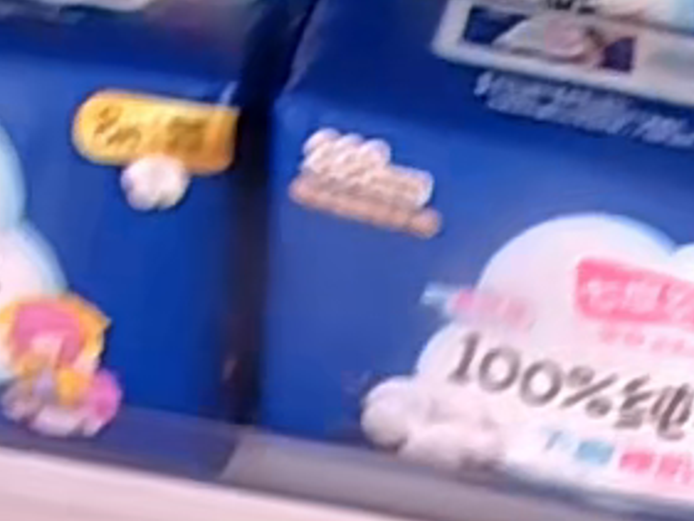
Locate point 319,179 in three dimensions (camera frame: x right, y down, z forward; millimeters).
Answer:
(-5, -14, 233)

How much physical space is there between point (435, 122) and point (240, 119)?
33 millimetres

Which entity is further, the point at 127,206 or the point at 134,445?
the point at 134,445

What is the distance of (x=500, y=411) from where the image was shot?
25.2 cm

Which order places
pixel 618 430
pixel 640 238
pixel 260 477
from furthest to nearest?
1. pixel 260 477
2. pixel 618 430
3. pixel 640 238

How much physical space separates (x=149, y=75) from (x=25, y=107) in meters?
0.022

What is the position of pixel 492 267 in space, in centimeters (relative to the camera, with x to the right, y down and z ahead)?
(2.4, 0.1, 23.2)

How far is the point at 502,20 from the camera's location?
25.3cm

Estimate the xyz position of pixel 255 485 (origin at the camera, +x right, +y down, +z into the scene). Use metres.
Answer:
(-0.018, 0.044, 0.277)

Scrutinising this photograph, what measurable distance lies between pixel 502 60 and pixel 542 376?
5.6cm

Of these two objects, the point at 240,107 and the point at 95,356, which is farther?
the point at 95,356

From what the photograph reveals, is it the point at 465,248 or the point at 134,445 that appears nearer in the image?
the point at 465,248

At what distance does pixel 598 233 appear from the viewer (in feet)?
0.739

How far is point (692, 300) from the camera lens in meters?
0.226

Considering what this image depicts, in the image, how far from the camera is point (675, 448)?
0.809ft

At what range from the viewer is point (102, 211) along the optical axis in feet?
0.788

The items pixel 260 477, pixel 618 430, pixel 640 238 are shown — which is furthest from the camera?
pixel 260 477

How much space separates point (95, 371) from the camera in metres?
0.257

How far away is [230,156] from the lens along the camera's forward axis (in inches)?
9.31

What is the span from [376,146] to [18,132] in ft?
0.201

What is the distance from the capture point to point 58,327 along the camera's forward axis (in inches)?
10.00

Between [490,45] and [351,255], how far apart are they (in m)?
0.045

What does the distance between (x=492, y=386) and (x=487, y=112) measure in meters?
0.050
